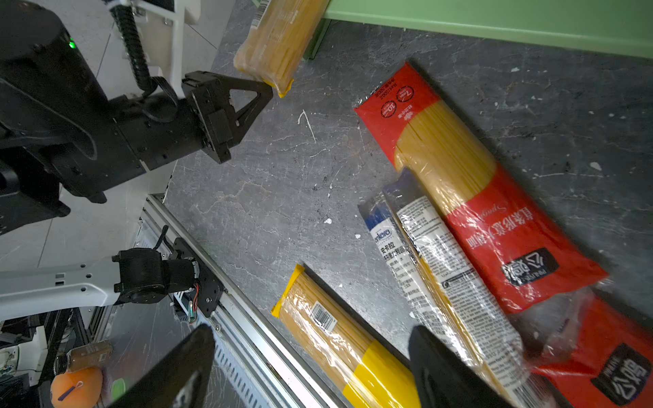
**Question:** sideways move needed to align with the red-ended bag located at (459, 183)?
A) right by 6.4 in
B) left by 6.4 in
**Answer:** A

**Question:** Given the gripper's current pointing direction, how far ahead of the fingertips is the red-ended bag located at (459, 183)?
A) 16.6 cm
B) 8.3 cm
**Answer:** A

